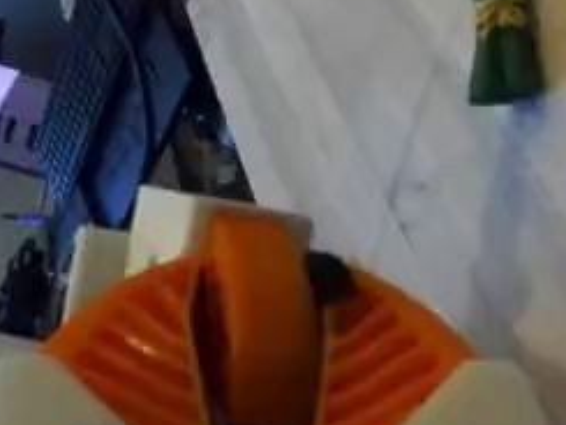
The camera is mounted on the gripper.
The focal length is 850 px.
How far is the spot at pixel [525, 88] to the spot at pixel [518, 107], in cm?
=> 2 centimeters.
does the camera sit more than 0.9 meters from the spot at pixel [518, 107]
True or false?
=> False.
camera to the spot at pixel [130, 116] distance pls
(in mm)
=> 1063 millimeters.
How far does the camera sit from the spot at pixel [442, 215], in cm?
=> 43 centimeters.
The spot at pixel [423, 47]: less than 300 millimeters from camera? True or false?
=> False.
